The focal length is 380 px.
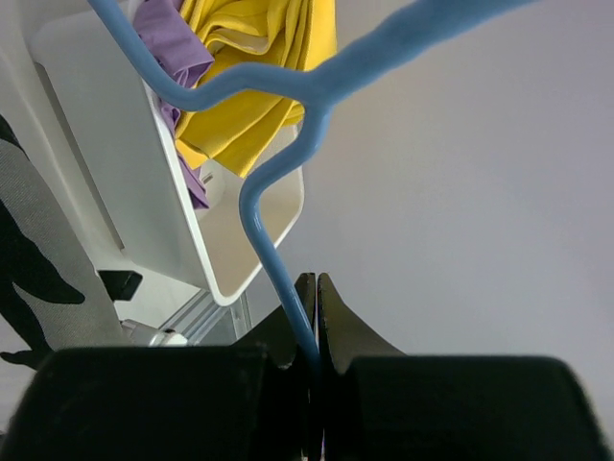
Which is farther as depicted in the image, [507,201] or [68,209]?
[507,201]

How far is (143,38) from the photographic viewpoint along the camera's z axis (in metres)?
0.27

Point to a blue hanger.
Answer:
(268, 252)

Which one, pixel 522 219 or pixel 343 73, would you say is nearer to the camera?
pixel 343 73

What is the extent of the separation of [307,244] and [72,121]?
42.2cm

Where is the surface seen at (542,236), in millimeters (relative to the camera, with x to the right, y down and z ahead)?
(333, 8, 536)

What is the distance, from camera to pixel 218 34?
1.121ft

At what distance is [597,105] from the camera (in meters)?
0.44

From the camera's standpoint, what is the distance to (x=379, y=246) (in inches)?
25.44

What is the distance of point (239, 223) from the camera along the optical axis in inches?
23.84

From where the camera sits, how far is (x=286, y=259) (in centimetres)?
73.9

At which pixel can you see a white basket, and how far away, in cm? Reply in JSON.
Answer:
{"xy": [125, 163], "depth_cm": 37.7}

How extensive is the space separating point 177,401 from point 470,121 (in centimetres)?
55.1

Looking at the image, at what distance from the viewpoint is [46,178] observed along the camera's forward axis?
401 mm

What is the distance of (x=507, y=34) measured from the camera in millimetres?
448

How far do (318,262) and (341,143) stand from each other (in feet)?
0.77

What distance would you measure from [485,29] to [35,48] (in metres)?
0.50

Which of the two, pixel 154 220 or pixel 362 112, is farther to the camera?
pixel 362 112

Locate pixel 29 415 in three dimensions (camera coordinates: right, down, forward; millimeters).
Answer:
(-24, 15, 31)
